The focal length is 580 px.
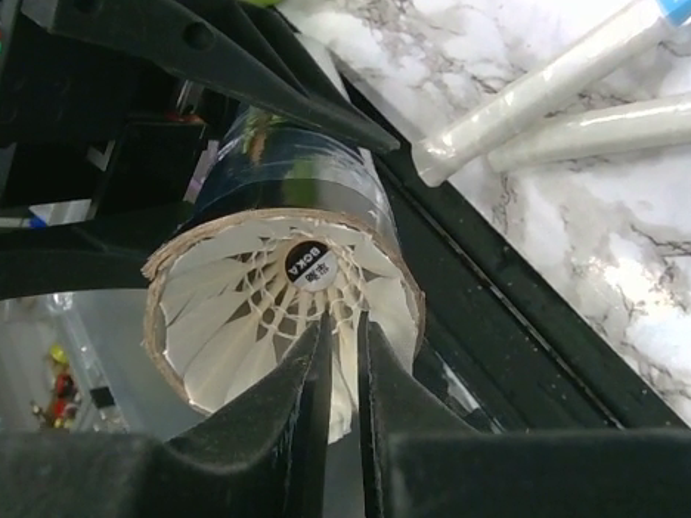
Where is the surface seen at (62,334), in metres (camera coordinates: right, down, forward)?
(-0.431, 0.115, 0.898)

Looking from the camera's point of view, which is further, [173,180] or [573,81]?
[573,81]

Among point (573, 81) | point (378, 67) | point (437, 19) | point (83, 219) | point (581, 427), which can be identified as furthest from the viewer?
point (378, 67)

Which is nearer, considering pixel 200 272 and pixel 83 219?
pixel 200 272

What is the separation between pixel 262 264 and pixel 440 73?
0.992 feet

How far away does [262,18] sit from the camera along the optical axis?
226 millimetres

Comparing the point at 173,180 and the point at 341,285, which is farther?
the point at 173,180

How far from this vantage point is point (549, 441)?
33mm

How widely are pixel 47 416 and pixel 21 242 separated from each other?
2.32 m

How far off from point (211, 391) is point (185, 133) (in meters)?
0.13

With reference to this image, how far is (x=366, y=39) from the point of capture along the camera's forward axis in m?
0.47

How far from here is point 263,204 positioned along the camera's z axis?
0.14 m

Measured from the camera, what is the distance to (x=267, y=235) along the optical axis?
0.467 feet

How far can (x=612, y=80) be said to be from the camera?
0.34 meters

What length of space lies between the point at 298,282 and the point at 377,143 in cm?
6.7

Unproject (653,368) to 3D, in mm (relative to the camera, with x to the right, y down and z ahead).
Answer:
(176, 63, 324)

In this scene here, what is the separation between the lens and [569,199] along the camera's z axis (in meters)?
0.36

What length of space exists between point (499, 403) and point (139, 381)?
20.05 inches

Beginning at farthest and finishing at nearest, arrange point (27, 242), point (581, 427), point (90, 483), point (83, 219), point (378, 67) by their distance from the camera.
1. point (378, 67)
2. point (581, 427)
3. point (83, 219)
4. point (27, 242)
5. point (90, 483)

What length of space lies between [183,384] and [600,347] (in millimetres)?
281

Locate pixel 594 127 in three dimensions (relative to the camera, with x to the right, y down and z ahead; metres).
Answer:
(0.141, -0.074, 0.321)

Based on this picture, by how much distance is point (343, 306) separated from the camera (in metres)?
0.17

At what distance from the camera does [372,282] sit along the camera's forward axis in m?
0.15
